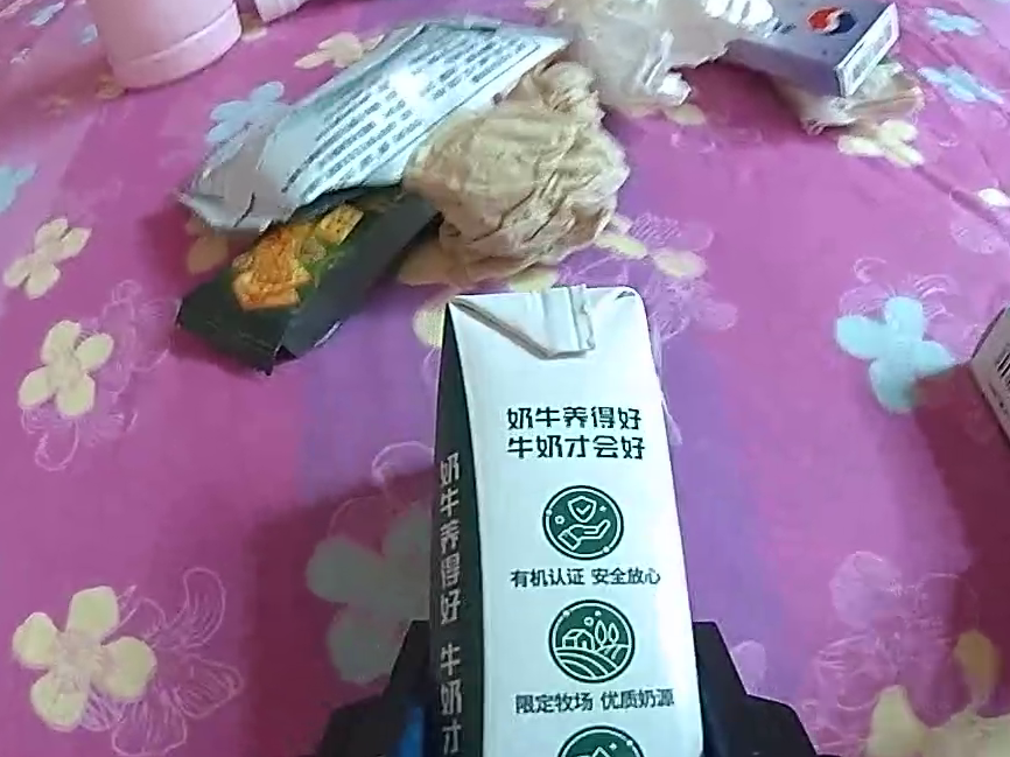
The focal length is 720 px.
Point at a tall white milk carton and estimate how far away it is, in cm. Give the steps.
Pixel: (570, 546)
Edge pixels: (434, 676), (694, 655)
Span in the image = √((694 - 434)² + (676 - 655)²) = 261 px
Real span ≈ 3.6 cm
Distance = focal length · real span / span in the image = 720 · 3.6 / 261 = 9.9 cm
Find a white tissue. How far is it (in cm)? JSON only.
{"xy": [651, 20], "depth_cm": 21.8}
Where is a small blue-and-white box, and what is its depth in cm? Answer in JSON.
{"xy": [814, 20], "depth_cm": 21.7}
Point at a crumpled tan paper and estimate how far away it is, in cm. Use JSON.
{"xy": [523, 172], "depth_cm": 17.0}
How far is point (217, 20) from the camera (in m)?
0.257
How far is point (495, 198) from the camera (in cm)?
17.0
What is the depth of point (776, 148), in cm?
23.2
